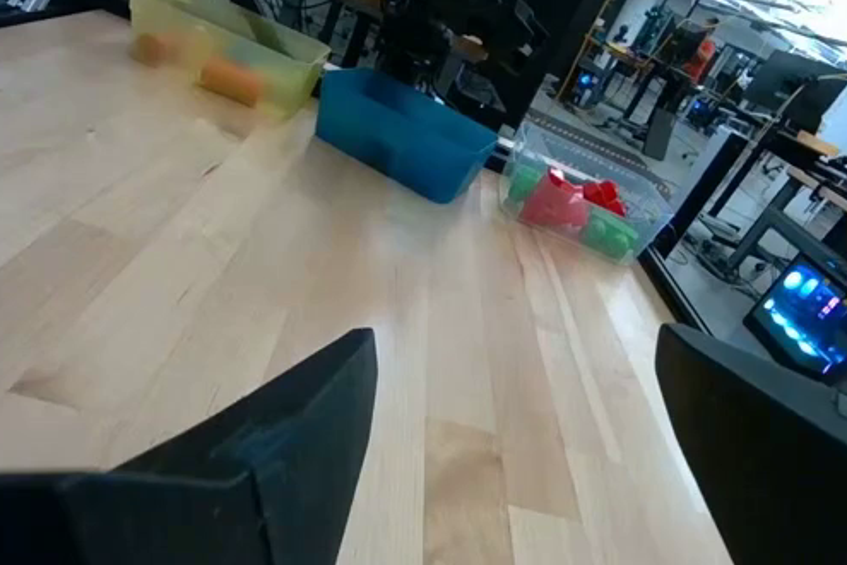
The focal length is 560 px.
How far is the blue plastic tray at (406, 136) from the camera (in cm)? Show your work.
True size ≈ 18.3 cm
Edge pixels: (320, 91), (476, 173)
Apparent size = √((476 − 320)² + (173 − 91)²) = 176 px
Distance from the camera = focal length × true size ÷ apparent size = 560 × 18.3 ÷ 176 = 58.2 cm
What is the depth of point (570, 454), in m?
0.35
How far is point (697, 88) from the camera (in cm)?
475.3
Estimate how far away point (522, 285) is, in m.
0.52
